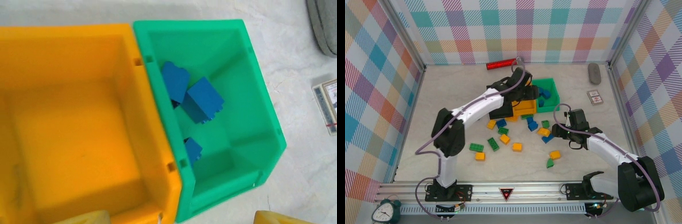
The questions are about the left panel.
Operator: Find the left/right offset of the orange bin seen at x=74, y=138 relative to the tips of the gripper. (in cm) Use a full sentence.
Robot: Compared with the fingertips, the orange bin seen at x=74, y=138 sits off to the side by 10.5 cm left.
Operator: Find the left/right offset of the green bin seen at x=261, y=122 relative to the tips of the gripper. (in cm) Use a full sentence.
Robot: Compared with the fingertips, the green bin seen at x=261, y=122 sits off to the side by 8.4 cm right.
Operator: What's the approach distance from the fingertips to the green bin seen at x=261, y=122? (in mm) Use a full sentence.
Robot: Depth-wise, along the approach, the green bin seen at x=261, y=122 lies in front of the fingers by 152 mm.
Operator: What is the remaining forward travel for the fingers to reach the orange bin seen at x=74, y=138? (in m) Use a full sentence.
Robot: The remaining forward travel before the fingers are even with the orange bin seen at x=74, y=138 is 0.131 m.
